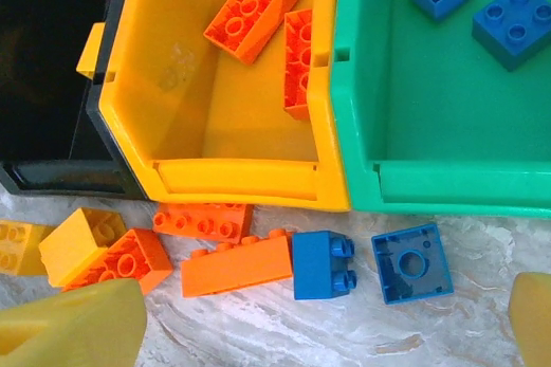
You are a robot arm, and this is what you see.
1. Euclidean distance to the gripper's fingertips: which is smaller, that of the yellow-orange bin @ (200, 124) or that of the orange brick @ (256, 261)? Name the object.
The orange brick
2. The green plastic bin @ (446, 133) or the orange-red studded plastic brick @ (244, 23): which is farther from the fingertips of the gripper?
The orange-red studded plastic brick
